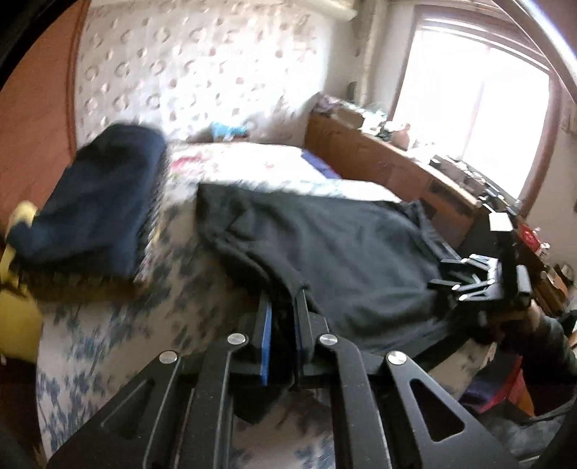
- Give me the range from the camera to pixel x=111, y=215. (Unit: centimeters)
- 16.0 cm
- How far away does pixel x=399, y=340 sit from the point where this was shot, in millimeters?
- 187 mm
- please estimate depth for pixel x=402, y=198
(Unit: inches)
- 54.2 in
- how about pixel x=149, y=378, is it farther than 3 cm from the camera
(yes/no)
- yes
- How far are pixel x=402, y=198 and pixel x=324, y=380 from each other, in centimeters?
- 158.5 cm
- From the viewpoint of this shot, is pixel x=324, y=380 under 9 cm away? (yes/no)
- yes
